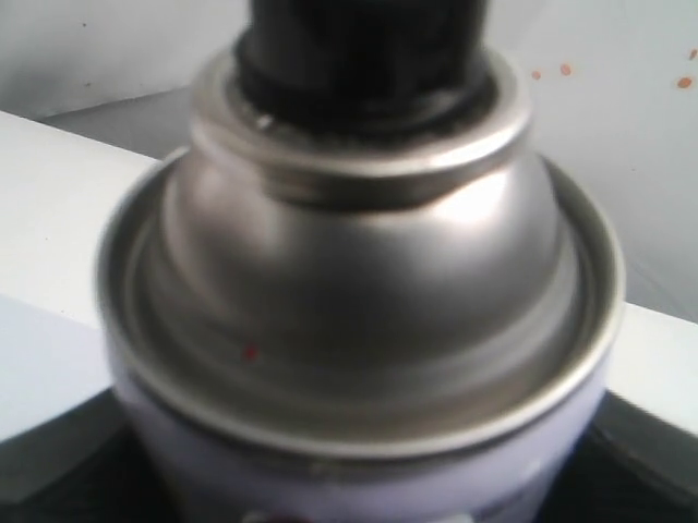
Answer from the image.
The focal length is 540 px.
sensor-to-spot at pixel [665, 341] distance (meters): 0.370
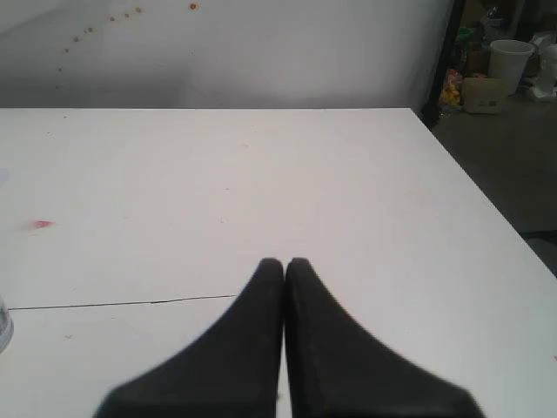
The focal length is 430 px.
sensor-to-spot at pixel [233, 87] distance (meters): 0.753
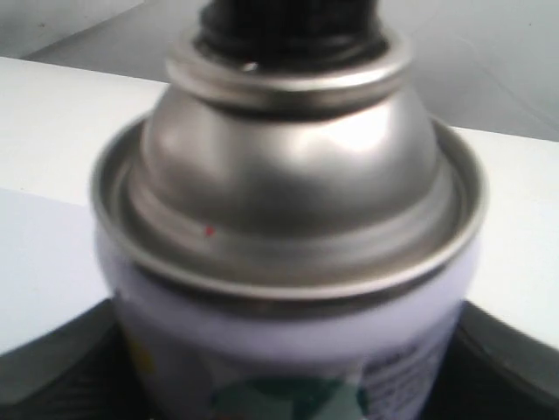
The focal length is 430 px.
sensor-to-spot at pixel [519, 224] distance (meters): 0.263
